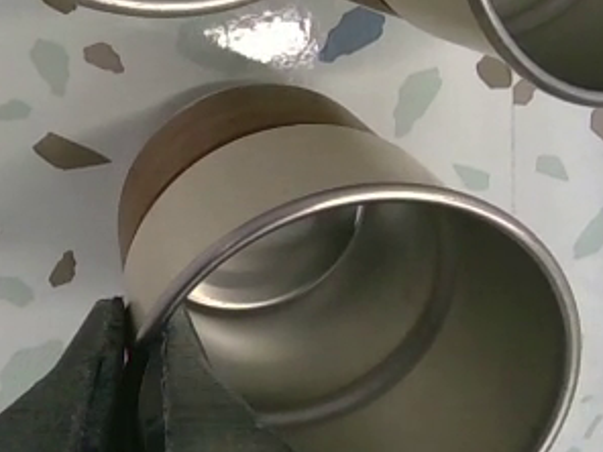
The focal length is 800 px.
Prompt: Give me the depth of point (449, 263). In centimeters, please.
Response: About 16.8 cm

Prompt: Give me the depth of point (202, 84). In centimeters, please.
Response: About 19.2 cm

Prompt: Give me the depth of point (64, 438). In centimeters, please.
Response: About 8.3 cm

